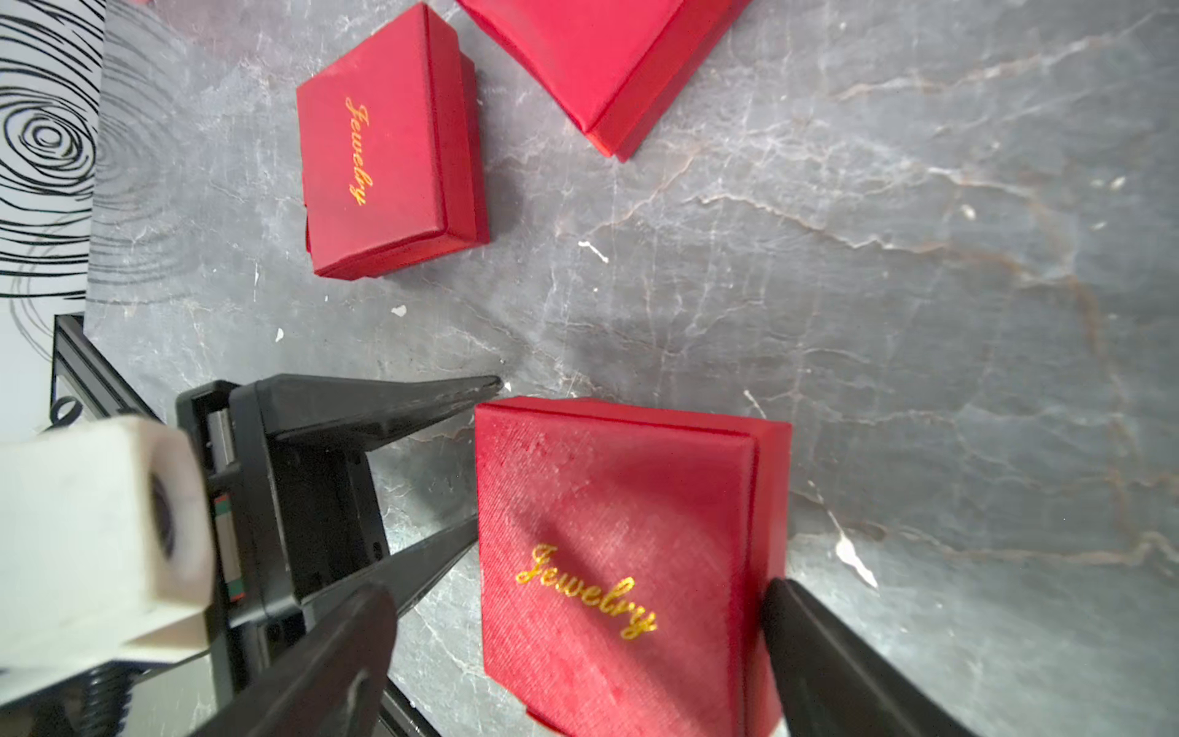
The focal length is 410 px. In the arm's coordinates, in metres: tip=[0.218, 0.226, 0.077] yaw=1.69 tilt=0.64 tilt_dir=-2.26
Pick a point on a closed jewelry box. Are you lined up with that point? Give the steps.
Closed jewelry box: pixel (613, 542)
Going straight down, the gripper lands at: (599, 580)
Gap right in the picture ≈ 0.003 m
Gap up in the picture ≈ 0.010 m
Picture right, in the arm's axes = (cos(yaw), sin(yaw)) = (cos(1.69), sin(1.69)) = (-0.119, 0.993)
Picture up, in the arm's axes = (-sin(yaw), cos(yaw)) = (-0.993, -0.119)
Move = gap right * picture right + gap up * picture up = 0.003 * (-0.119, 0.993) + 0.010 * (-0.993, -0.119) = (-0.010, 0.002) m
Goal = tip + move = (0.218, 0.226) + (-0.010, 0.002) = (0.208, 0.228) m
Length of the move = sqrt((-0.010)^2 + 0.002^2) = 0.010 m
Lined up (within 0.02 m)? 0.010 < 0.02, so yes
